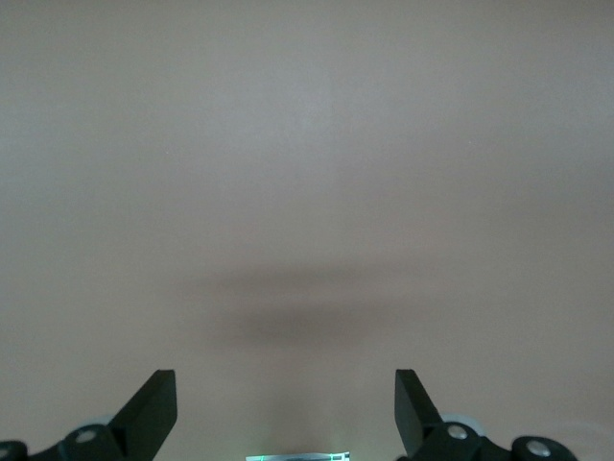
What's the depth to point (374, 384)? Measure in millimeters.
about 664 millimeters
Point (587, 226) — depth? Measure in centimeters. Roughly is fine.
about 62 centimeters
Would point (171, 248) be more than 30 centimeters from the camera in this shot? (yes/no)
yes
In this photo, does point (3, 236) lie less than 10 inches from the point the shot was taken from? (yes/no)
no
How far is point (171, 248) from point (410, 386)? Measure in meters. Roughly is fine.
about 0.56 meters
